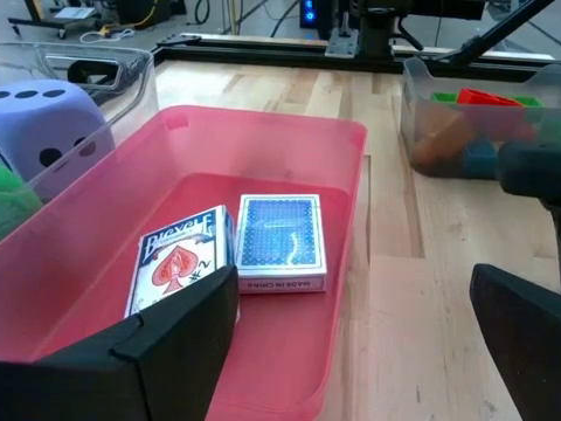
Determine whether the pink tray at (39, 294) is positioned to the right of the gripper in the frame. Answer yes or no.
No.
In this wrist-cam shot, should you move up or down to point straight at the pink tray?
Down.
